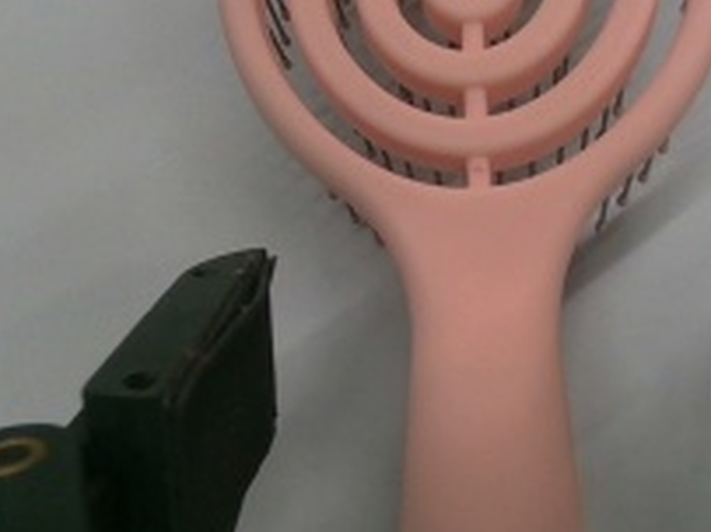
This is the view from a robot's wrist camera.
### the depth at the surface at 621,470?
4.5 inches

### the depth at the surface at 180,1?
5.9 inches

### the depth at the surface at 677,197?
5.0 inches

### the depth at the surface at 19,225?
5.4 inches

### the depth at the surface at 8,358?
5.1 inches

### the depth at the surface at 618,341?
4.8 inches

